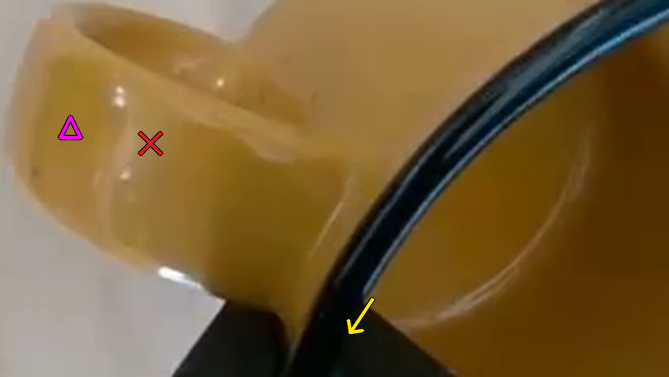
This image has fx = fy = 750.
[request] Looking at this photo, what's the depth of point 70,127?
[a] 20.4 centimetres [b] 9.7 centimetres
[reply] b
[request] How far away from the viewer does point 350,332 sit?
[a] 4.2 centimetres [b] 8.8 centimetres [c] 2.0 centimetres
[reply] b
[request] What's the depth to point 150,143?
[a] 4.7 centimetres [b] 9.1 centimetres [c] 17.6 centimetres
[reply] b
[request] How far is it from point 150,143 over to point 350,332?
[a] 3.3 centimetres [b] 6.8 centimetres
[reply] a
